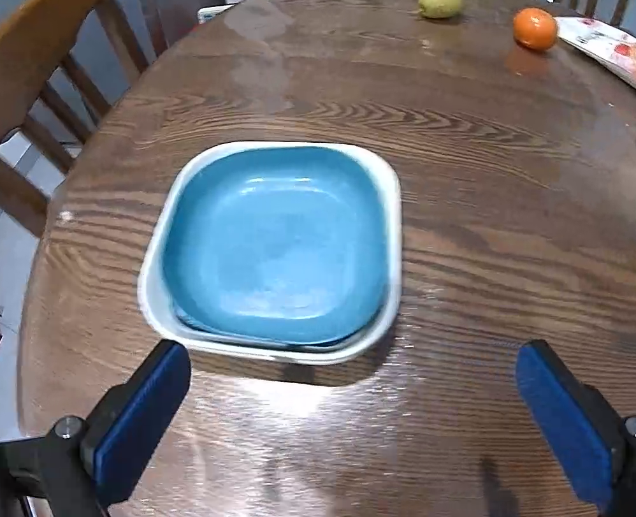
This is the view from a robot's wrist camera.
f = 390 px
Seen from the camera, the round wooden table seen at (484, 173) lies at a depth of 27.7 cm.
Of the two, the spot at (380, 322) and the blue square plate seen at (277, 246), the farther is the blue square plate seen at (277, 246).
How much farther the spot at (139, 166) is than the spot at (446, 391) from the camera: 10.2 cm.
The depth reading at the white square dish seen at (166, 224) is 22.6 cm.
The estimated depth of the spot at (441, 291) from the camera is 23.0 cm.
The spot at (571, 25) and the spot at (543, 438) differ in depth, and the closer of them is the spot at (543, 438).
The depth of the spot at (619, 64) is 33.5 cm.
